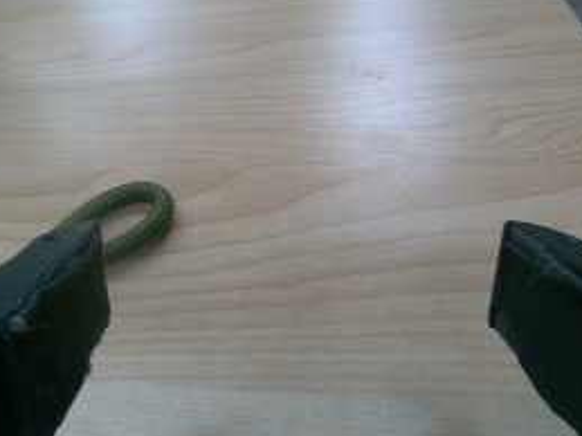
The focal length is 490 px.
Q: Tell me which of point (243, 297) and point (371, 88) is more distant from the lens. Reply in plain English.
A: Ranking point (243, 297) and point (371, 88) by depth, the farther comes out as point (371, 88).
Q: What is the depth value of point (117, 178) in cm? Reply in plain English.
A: Point (117, 178) sits 18.3 cm from the camera.
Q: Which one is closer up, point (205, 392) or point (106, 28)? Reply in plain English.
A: In this photo, of point (205, 392) and point (106, 28), the one closer to the camera is point (205, 392).
